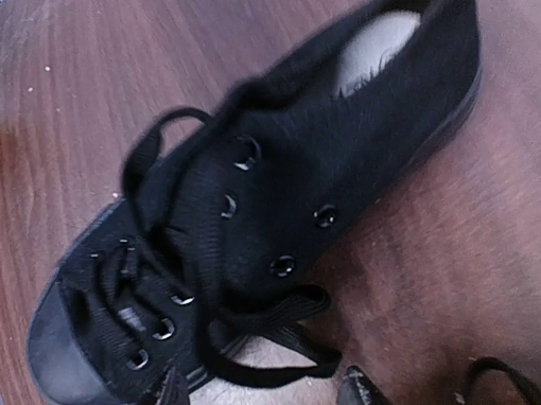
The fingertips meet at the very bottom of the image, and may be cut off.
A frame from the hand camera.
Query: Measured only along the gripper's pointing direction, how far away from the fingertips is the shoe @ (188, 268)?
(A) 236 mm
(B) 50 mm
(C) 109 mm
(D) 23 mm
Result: (D) 23 mm
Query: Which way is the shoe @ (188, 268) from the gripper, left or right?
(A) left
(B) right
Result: (A) left
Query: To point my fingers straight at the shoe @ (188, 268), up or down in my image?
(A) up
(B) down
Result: (A) up
